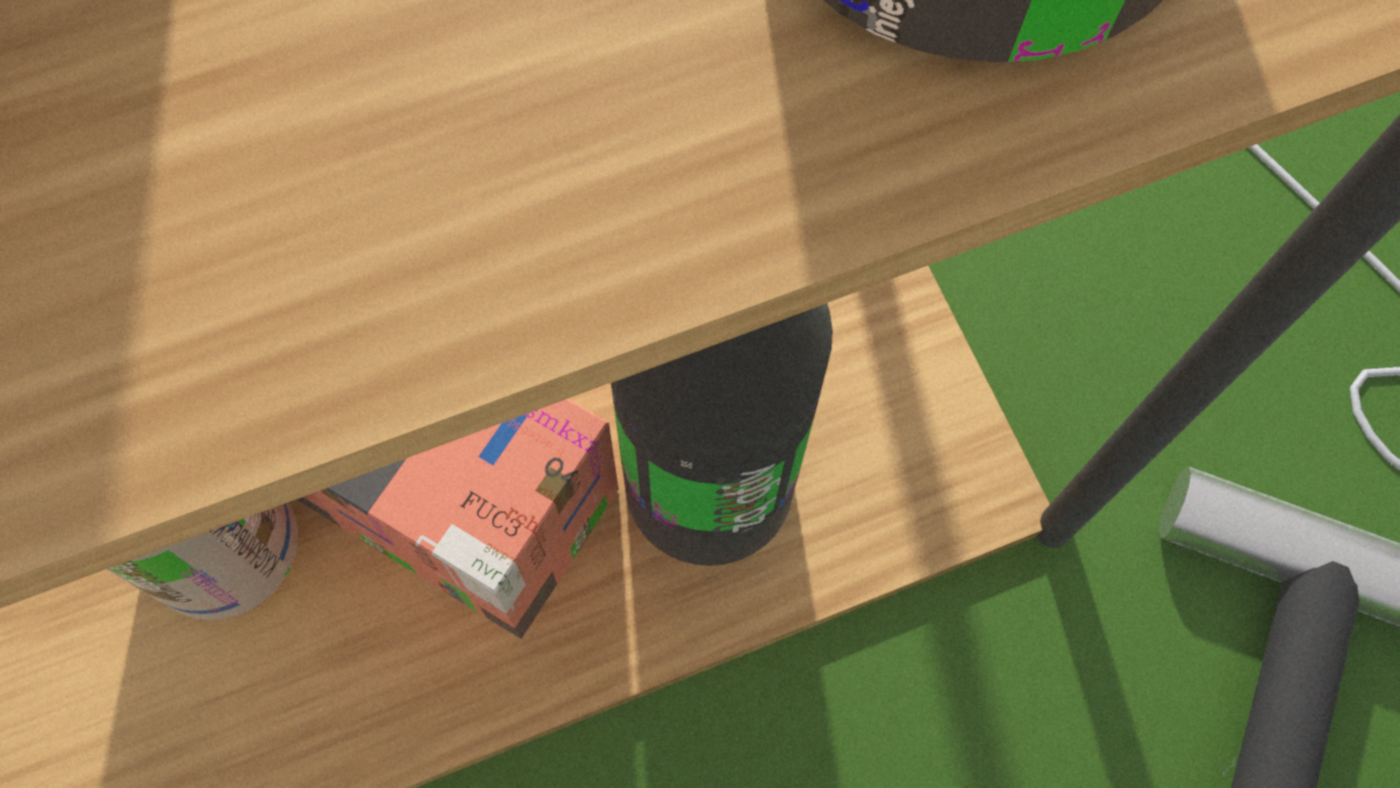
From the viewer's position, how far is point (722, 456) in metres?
0.369

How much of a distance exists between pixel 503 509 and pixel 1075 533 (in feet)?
0.659

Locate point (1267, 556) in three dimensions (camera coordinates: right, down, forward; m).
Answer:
(0.194, 0.056, 0.475)

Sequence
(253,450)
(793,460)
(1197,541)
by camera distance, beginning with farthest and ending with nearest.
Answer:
(1197,541)
(793,460)
(253,450)

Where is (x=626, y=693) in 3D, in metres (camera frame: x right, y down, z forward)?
(-0.025, 0.101, 0.469)

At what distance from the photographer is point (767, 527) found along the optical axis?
462 millimetres

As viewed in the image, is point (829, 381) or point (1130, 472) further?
point (829, 381)

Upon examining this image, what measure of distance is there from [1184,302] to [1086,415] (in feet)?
0.205

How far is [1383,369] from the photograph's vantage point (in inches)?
20.48

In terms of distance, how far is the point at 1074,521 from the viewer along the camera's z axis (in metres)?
0.465

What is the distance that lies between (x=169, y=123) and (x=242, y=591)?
28.0 centimetres

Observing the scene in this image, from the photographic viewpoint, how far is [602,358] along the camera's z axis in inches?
7.55

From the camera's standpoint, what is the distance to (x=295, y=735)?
0.462m

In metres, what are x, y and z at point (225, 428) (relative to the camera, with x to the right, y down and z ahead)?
(-0.064, 0.005, 0.188)

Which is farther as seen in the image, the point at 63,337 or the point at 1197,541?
the point at 1197,541

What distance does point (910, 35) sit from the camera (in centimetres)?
20.0

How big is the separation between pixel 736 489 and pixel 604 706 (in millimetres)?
111

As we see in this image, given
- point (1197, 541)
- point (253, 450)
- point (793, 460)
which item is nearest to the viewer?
point (253, 450)

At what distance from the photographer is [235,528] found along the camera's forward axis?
42.1 cm

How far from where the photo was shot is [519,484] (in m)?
0.418

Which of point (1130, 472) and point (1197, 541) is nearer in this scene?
point (1130, 472)

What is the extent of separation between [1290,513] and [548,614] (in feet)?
0.844

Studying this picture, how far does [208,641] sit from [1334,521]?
38.9 centimetres
